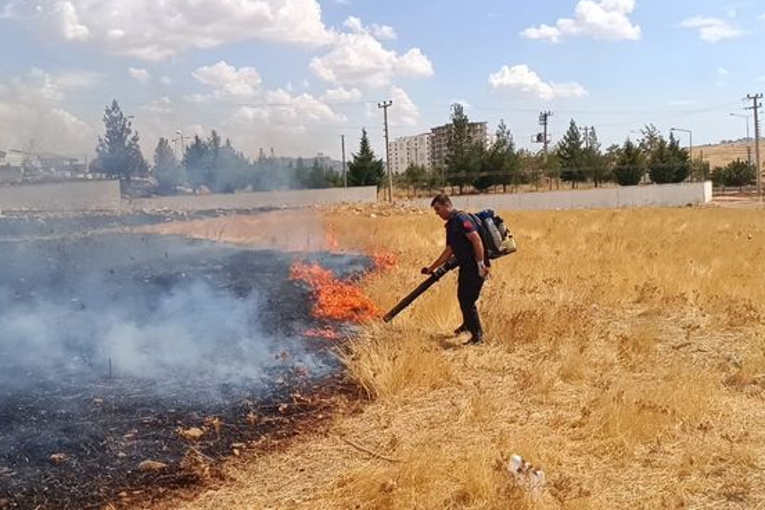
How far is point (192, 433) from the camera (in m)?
5.17
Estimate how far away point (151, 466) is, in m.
4.61
